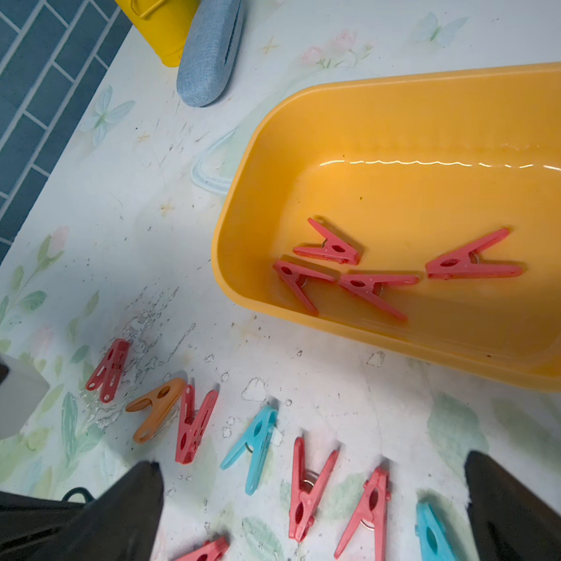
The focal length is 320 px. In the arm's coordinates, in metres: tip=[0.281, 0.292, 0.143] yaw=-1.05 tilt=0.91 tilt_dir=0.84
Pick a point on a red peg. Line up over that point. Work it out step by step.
Red peg: at (305, 499)
Where the gripper would land: (381, 447)
Error right in the image ≈ -0.050 m
Error up in the image ≈ -0.030 m
Image right, in the arm's axes = (cos(yaw), sin(yaw)) = (cos(-1.05), sin(-1.05)) = (0.498, -0.867)
Image up, in the arm's axes = (-sin(yaw), cos(yaw)) = (0.867, 0.498)
Move = error right × image right + error up × image up = -0.050 × (0.498, -0.867) + (-0.030) × (0.867, 0.498) = (-0.051, 0.028) m
Target = tip + move = (0.281, 0.292) + (-0.051, 0.028) = (0.230, 0.320) m
Distance to move = √((-0.051)² + 0.028²) = 0.058 m
Already lined up (within 0.02 m)? 0.058 ≥ 0.02, so no
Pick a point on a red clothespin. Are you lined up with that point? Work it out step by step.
Red clothespin: at (457, 263)
Where the gripper would land: (381, 447)
Error right in the image ≈ 0.063 m
Error up in the image ≈ 0.107 m
Image right, in the arm's axes = (cos(yaw), sin(yaw)) = (cos(-1.05), sin(-1.05)) = (0.498, -0.867)
Image up, in the arm's axes = (-sin(yaw), cos(yaw)) = (0.867, 0.498)
Move = error right × image right + error up × image up = 0.063 × (0.498, -0.867) + 0.107 × (0.867, 0.498) = (0.124, -0.001) m
Target = tip + move = (0.281, 0.292) + (0.124, -0.001) = (0.405, 0.291) m
Distance to move = √(0.124² + (-0.001)²) = 0.124 m
Lined up (within 0.02 m)? 0.124 ≥ 0.02, so no
